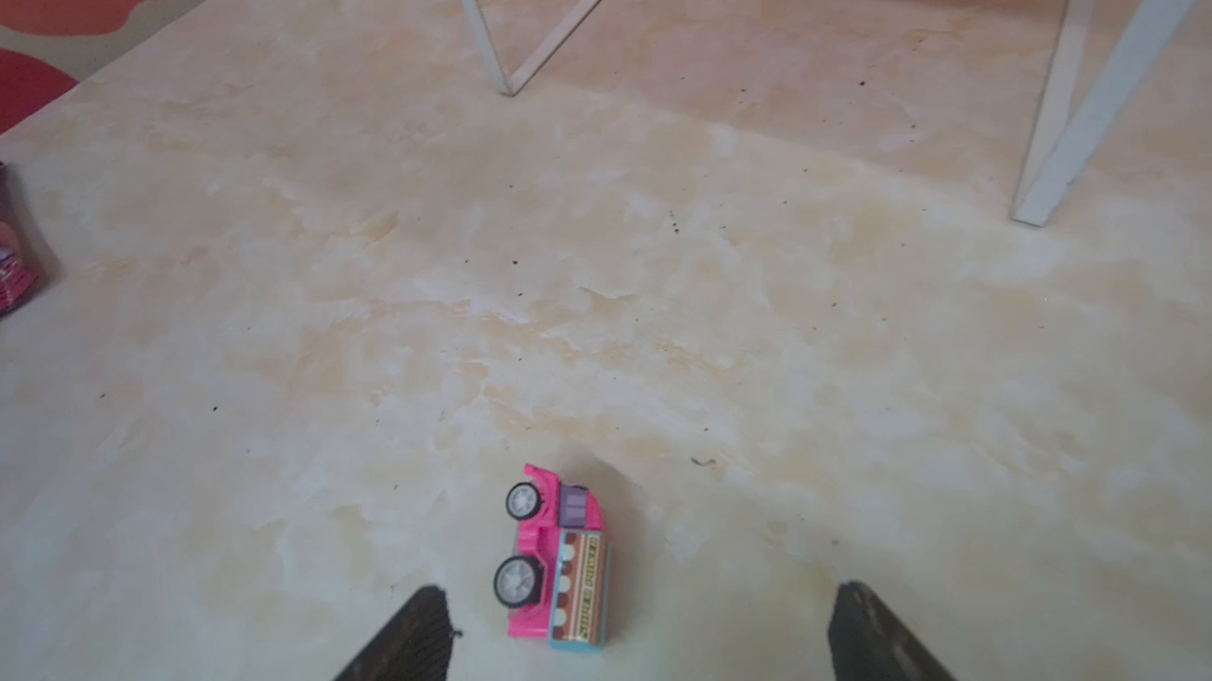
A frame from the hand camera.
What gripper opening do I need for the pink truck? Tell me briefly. About 3.0 cm across.
